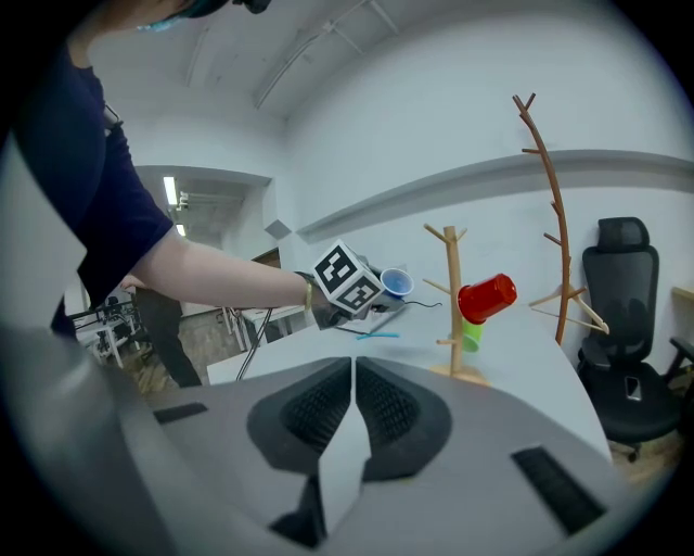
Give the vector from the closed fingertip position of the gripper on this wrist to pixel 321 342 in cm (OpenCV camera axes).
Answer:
(-12.4, 22.2, 51.8)

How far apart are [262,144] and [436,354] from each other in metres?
2.406

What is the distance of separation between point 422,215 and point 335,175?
77.9cm

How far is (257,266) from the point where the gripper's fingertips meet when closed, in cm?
18.4

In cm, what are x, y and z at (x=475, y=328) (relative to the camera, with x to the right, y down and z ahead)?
(25.0, 11.2, 28.4)

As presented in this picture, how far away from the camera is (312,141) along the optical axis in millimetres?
1362

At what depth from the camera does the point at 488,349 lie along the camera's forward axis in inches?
14.80

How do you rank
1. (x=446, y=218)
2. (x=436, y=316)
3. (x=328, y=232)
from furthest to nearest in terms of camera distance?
(x=328, y=232)
(x=446, y=218)
(x=436, y=316)

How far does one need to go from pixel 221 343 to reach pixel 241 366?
2753 millimetres

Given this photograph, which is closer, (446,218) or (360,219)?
(446,218)

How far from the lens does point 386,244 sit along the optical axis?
1.183 meters

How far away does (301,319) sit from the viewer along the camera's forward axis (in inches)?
69.37

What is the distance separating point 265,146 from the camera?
1489 mm

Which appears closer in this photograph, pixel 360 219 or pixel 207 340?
pixel 360 219

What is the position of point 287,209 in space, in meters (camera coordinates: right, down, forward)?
(-0.721, -0.711, 1.649)

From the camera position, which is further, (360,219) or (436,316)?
(360,219)

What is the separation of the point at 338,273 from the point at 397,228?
99.5cm

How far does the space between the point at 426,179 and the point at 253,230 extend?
2.946 m

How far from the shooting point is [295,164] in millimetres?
1579

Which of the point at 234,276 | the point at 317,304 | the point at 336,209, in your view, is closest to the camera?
the point at 234,276

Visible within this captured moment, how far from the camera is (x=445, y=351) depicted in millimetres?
433

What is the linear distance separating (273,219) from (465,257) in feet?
5.762

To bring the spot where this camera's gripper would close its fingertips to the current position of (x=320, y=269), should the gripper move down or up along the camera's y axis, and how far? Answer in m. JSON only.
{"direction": "up", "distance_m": 0.060}

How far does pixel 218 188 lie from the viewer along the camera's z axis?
260.6 centimetres

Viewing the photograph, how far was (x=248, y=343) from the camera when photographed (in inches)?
64.29

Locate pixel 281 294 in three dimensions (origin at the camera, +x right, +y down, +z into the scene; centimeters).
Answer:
(-10.9, 3.1, 23.4)

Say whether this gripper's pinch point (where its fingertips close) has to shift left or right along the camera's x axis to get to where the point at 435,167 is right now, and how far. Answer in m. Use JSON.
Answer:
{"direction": "right", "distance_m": 0.459}
